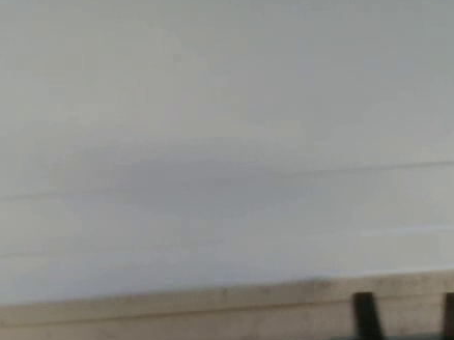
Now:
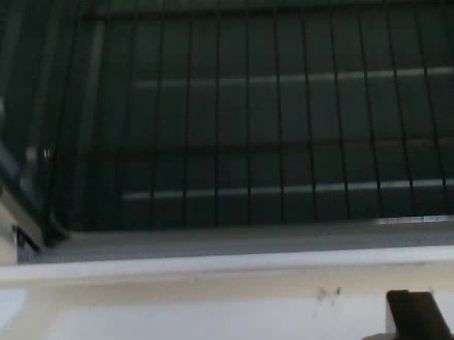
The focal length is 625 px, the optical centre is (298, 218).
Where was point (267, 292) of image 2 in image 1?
out of view
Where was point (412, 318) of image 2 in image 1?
on the gripper
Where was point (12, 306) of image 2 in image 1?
out of view
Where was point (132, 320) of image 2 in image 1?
out of view
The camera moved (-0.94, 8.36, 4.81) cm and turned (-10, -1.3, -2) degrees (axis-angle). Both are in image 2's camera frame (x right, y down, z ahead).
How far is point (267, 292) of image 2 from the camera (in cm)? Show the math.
Same point in image 1: out of view, so can't triangulate
Estimated depth ~ 45.4 cm
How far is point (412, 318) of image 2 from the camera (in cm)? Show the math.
Same point in image 1: it moves with the camera, so can't triangulate
Estimated depth ~ 15.8 cm
